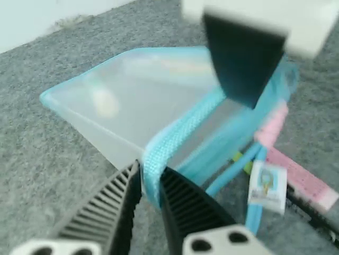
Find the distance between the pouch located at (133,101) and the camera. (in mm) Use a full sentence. The scene depth at the pouch located at (133,101) is 217 millimetres.
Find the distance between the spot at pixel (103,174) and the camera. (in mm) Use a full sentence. The scene depth at the spot at pixel (103,174) is 197 millimetres.
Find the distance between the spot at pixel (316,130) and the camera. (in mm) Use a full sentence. The scene depth at the spot at pixel (316,130) is 187 millimetres.
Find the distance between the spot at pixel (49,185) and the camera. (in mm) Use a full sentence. The scene depth at the spot at pixel (49,185) is 201 millimetres.
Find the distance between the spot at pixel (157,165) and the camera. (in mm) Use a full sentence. The scene depth at the spot at pixel (157,165) is 108 millimetres.
